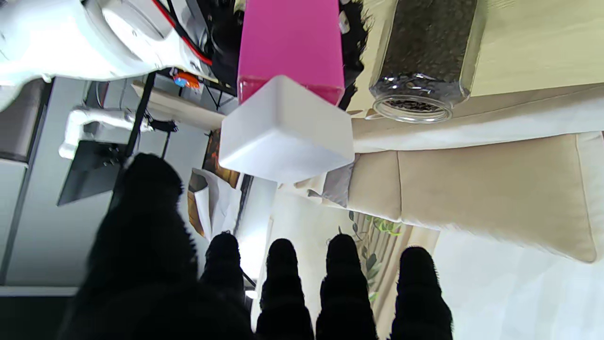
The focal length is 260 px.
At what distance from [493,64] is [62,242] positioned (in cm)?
318.4

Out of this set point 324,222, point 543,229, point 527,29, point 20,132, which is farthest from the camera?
point 20,132

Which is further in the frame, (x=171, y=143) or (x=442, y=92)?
(x=171, y=143)

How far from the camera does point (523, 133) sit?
50.6cm

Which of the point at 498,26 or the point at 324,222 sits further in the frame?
the point at 324,222

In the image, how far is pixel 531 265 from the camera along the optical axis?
0.428 meters

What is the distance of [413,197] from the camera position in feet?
2.328

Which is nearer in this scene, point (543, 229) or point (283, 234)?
point (543, 229)

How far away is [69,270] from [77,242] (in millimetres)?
277

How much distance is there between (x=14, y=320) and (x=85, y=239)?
2.693ft

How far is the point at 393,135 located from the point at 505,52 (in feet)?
1.375

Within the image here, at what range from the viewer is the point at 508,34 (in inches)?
13.60

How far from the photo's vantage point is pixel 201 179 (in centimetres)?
240.0

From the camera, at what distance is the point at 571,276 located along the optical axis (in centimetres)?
38.0

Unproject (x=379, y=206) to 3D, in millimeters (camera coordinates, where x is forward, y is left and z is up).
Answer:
(807, -272, -98)

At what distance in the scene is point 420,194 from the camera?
0.690 m

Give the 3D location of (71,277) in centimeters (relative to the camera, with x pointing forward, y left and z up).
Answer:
(239.5, 208.2, -97.0)

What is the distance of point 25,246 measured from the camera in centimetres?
218.7

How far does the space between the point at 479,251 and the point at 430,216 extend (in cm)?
14.2

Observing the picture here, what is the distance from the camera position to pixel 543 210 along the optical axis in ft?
1.426

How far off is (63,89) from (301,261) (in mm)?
2539

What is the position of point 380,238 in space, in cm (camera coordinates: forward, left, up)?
(78.1, -26.7, -19.2)

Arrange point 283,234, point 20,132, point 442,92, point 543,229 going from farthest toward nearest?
point 20,132 > point 283,234 > point 543,229 > point 442,92
